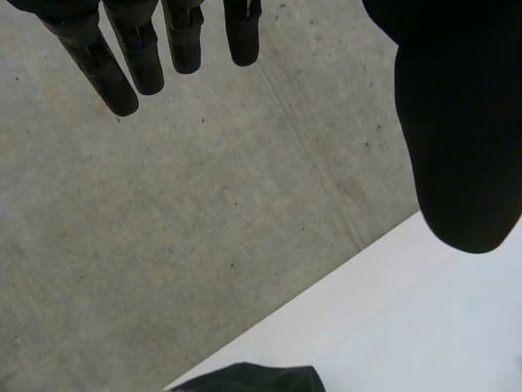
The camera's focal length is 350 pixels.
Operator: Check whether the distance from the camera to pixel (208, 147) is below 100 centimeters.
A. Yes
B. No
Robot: A. Yes
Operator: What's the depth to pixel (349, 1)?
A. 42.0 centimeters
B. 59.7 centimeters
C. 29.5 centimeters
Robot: B. 59.7 centimeters
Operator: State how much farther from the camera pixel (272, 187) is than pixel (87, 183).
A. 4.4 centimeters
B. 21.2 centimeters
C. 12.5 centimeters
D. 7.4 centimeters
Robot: D. 7.4 centimeters
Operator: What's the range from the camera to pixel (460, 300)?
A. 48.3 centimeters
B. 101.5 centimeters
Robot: A. 48.3 centimeters
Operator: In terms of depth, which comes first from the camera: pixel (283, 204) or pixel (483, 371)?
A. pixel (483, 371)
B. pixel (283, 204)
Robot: A. pixel (483, 371)
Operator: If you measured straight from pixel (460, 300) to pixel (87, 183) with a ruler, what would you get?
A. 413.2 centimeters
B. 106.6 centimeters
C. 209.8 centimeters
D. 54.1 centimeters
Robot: D. 54.1 centimeters
